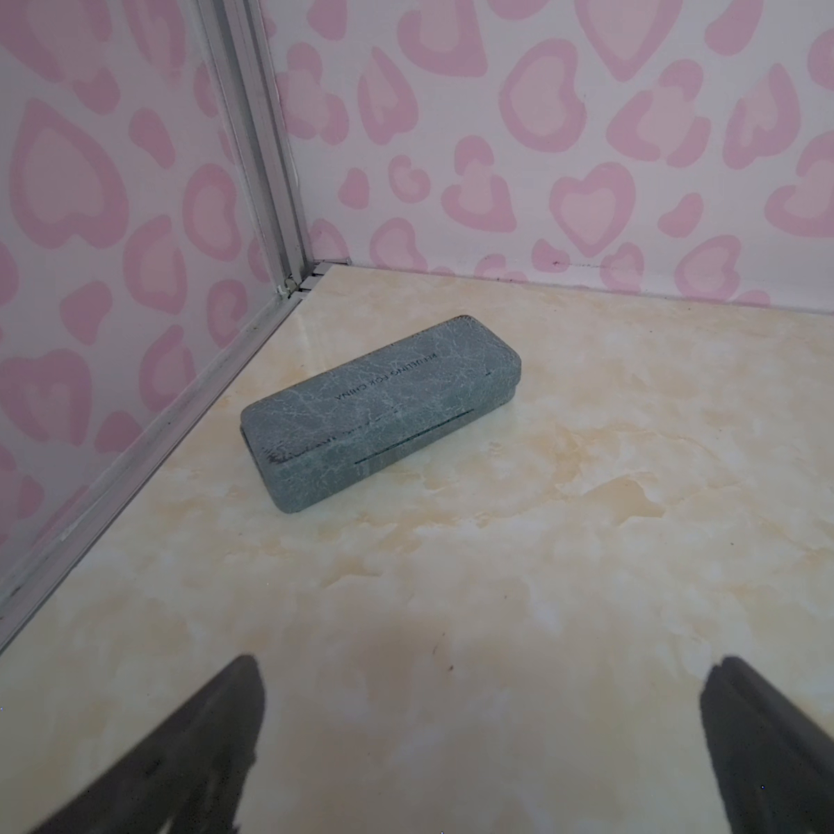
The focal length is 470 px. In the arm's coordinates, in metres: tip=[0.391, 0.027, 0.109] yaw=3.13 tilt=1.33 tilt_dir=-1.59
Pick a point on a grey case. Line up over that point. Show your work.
Grey case: pixel (349, 421)
Spot straight below the gripper: (470, 815)
Offset right in the image ≈ -0.066 m
Offset up in the image ≈ 0.149 m
Image right, in the arm's axes = (cos(yaw), sin(yaw)) = (cos(3.13), sin(3.13)) = (-1.000, 0.012)
Image up, in the arm's axes = (-sin(yaw), cos(yaw)) = (-0.012, -1.000)
Move = offset right × image right + offset up × image up = -0.066 × (-1.000, 0.012) + 0.149 × (-0.012, -1.000) = (0.064, -0.150) m
New position = tip + move = (0.391, 0.027) + (0.064, -0.150) = (0.455, -0.123) m
Distance to move = √(0.064² + (-0.150)²) = 0.163 m
Lined up before the move (within 0.02 m)? 0.163 ≥ 0.02, so no
